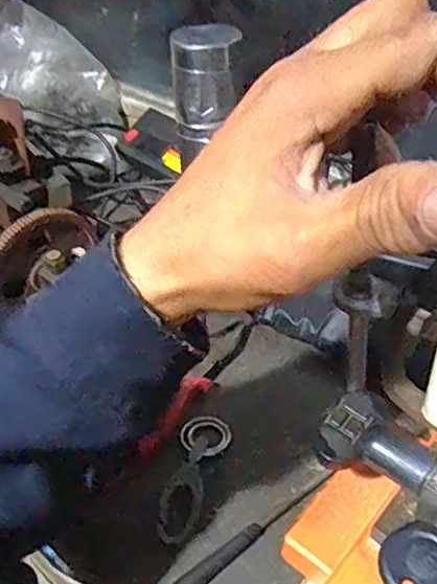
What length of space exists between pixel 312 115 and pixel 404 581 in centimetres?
16.6

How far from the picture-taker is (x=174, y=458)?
0.375 metres

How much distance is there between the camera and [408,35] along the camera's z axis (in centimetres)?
17.5

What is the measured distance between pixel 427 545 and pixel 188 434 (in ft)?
0.643

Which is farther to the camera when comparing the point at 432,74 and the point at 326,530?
the point at 326,530

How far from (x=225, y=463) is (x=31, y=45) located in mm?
513

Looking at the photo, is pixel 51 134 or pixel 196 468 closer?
pixel 196 468

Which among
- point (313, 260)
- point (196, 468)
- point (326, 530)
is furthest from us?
point (196, 468)

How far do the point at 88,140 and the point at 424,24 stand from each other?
1.734ft

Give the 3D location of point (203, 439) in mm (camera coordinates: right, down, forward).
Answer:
(-10, 96, 387)

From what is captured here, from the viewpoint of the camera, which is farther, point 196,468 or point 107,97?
point 107,97

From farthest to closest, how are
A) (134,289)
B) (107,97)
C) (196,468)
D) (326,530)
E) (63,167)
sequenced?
(107,97), (63,167), (196,468), (326,530), (134,289)

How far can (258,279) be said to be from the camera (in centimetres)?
17.7

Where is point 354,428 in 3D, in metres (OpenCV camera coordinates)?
(0.063, 0.063, 0.272)

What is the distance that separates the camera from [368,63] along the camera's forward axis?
177mm

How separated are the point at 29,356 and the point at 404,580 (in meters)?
0.161

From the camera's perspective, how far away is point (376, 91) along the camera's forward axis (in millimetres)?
181

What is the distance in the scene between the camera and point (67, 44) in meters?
0.670

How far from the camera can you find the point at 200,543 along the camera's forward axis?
1.099ft

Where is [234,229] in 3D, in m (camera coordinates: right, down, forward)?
(0.005, -0.019, 0.179)

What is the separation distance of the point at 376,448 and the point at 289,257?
13.3 centimetres

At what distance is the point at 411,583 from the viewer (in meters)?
0.212

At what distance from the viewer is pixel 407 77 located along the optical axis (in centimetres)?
17.9
